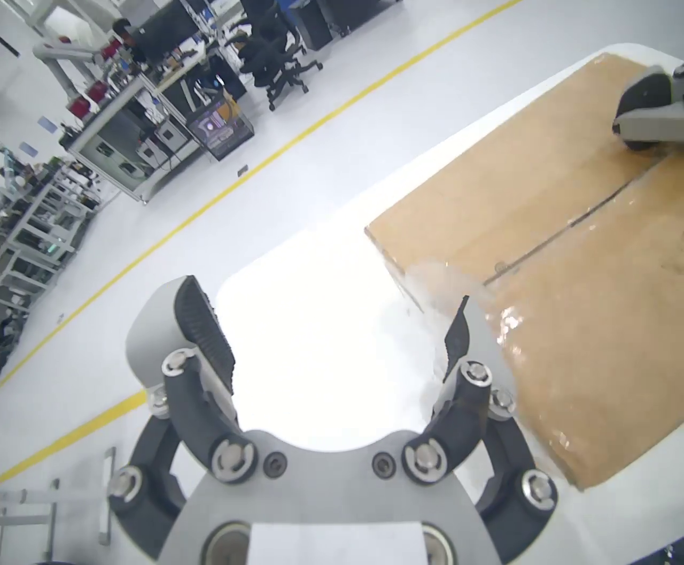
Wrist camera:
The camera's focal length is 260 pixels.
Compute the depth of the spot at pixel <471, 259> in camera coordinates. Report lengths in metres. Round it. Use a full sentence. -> The estimated depth of the spot at pixel <471, 259> from the camera is 0.20 metres.
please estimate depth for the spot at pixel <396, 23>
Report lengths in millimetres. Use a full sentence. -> The spot at pixel <396, 23> has a depth from the camera of 2290 millimetres.
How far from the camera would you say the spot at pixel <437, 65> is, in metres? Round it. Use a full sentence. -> The spot at pixel <437, 65> sits 1.69 metres from the camera.
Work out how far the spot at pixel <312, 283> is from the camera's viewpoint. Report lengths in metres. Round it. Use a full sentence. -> The distance from the camera to the spot at pixel <312, 283> is 0.48 metres.
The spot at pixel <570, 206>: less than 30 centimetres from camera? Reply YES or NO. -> YES
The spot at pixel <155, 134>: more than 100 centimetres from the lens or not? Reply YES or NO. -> YES
